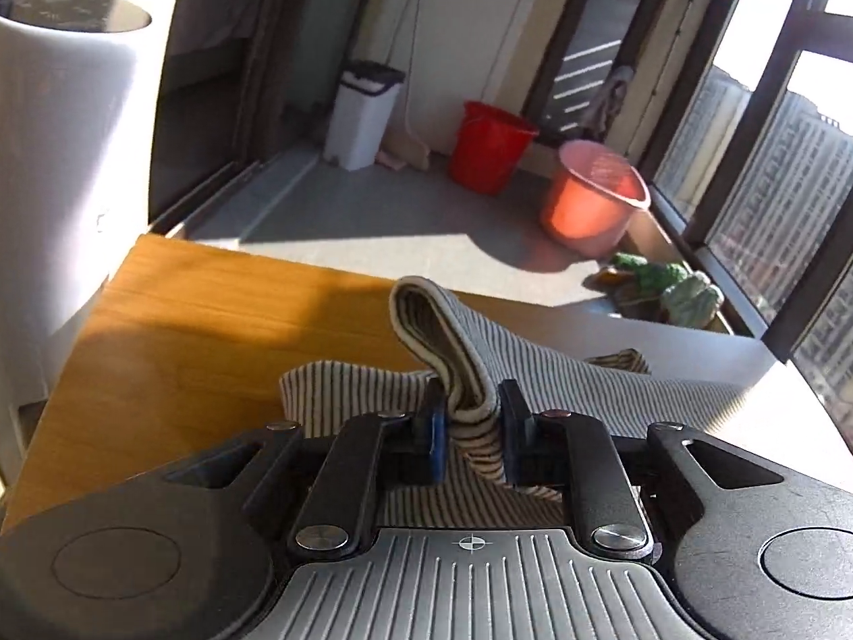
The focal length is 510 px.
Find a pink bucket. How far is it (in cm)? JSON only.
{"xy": [594, 207], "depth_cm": 189.9}
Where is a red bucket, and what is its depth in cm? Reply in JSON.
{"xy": [492, 156], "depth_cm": 206.7}
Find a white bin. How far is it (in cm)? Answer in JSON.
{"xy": [364, 115], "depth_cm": 175.7}
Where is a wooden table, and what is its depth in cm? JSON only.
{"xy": [198, 322], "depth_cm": 24.7}
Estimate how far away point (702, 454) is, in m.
0.09
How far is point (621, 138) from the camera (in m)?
2.39
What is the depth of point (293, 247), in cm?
131.7
